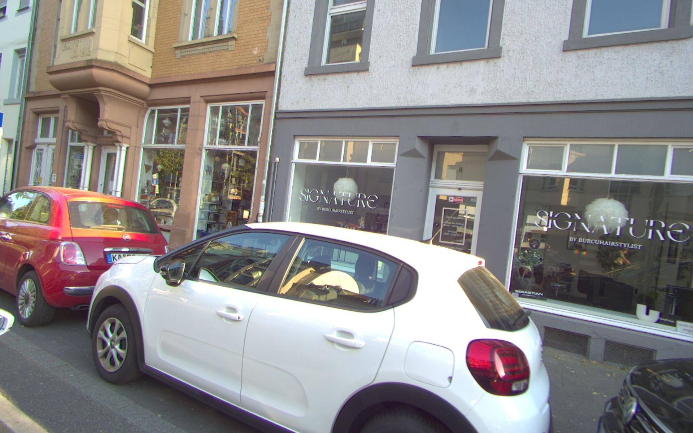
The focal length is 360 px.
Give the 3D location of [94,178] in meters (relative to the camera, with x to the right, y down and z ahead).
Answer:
(-7.64, -1.38, 10.72)

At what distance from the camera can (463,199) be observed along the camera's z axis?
644cm

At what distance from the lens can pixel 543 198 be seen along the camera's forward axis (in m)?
10.1

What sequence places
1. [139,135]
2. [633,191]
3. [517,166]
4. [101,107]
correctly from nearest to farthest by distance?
[517,166], [633,191], [101,107], [139,135]

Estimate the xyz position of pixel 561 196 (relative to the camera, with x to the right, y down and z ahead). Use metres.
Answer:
(5.91, -0.80, 9.84)

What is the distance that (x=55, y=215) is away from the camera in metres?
4.10

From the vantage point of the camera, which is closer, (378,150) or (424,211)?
(424,211)

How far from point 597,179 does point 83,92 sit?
38.7 feet

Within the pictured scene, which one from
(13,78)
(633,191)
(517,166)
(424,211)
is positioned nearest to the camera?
(517,166)

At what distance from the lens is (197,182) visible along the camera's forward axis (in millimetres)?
8987

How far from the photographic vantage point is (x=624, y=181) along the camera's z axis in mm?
4989

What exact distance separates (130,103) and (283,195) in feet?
18.6

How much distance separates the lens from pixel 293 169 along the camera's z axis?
7.60m

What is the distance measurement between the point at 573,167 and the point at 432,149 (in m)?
2.25

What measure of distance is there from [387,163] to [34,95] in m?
13.7

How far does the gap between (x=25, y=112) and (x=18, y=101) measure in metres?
0.81

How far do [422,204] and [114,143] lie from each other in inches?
361

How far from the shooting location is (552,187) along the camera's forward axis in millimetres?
9126

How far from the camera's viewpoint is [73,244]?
13.0 ft

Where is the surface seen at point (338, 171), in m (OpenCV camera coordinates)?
(-0.25, -1.44, 9.72)

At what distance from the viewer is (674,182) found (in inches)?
187

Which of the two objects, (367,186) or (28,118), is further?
(28,118)

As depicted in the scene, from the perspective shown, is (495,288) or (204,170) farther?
(204,170)
